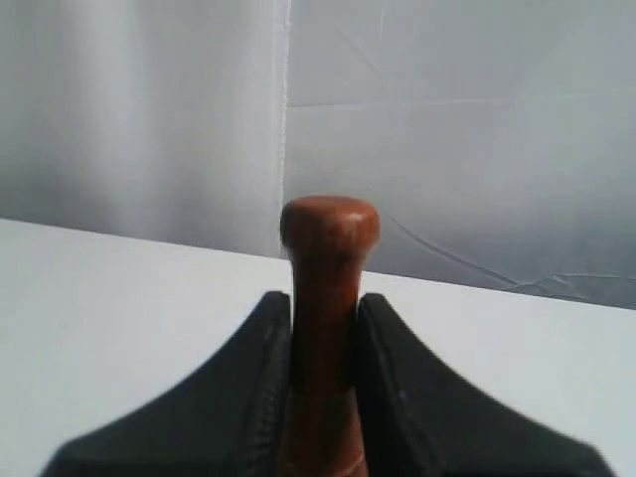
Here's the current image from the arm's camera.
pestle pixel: [326, 298]
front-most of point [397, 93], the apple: apple not found
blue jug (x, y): not found
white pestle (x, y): no white pestle visible
